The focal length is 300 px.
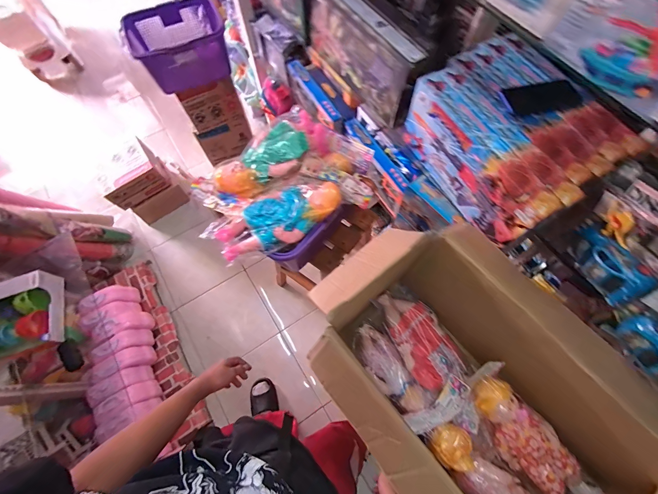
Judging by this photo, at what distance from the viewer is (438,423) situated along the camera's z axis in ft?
2.264

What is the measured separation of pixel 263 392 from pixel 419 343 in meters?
0.875

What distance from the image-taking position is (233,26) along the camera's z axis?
1535 mm

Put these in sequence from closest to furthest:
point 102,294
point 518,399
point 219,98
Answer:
point 518,399
point 102,294
point 219,98

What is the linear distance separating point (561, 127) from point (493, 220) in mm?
228

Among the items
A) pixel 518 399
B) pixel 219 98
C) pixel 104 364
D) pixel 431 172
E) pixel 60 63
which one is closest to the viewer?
pixel 518 399

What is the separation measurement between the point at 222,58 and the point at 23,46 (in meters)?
1.579

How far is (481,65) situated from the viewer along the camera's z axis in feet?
2.308

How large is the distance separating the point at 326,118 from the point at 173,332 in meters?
1.214

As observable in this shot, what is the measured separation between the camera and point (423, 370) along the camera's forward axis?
759 mm

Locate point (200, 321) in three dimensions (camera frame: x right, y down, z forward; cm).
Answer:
(-64.5, 37.5, 151.8)

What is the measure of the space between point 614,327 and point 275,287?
131.4 centimetres

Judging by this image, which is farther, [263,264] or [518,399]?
[263,264]

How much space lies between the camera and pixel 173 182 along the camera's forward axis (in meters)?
1.629

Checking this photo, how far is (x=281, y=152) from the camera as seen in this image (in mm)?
764

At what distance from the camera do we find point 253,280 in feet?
5.253

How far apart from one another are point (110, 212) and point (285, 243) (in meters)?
1.559

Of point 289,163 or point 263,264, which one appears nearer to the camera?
point 289,163

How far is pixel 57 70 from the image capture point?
203.6 centimetres

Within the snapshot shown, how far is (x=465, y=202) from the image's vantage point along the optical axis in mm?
750

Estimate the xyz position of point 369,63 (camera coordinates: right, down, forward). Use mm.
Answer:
(107, -487, 802)

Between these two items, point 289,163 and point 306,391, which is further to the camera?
point 306,391

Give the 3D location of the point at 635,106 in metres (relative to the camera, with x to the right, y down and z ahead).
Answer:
(0.385, -0.176, 0.380)
